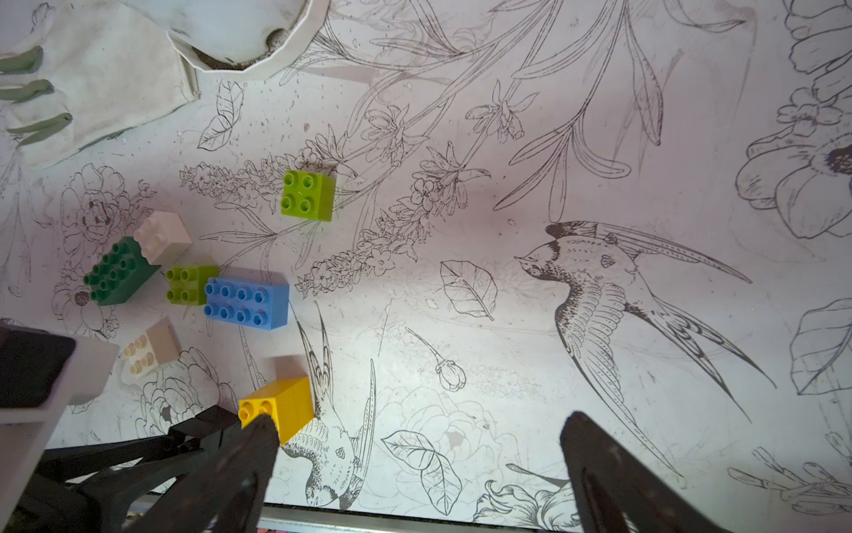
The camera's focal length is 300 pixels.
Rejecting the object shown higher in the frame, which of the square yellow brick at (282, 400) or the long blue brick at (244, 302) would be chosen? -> The square yellow brick.
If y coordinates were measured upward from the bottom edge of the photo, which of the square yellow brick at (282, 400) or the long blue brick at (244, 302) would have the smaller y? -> The square yellow brick.
